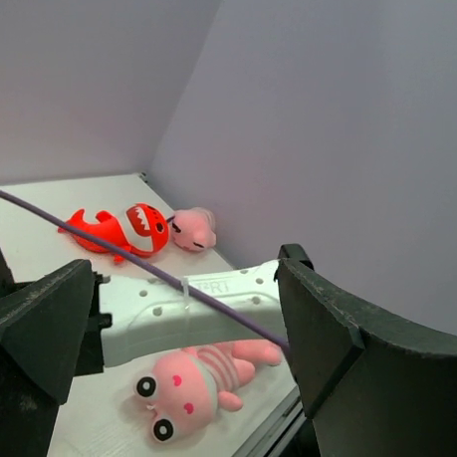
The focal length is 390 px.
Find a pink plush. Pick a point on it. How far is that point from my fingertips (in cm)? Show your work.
Where the fingertips would meet: at (184, 266), depth ≈ 14.9 cm
Pink plush: at (191, 225), depth ≈ 90.0 cm
Ahead = object depth − fingertip depth = 90.0 − 14.9 = 75.1 cm
Right of the fingertips ≈ -1.3 cm
Down from the fingertips ≈ -1.2 cm
Straight-line distance = √(ahead² + right² + down²) = √(75.1² + (-1.3)² + (-1.2)²) = 75.1 cm
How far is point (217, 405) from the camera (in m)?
0.599
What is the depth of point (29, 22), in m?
0.667
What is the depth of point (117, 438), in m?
0.535
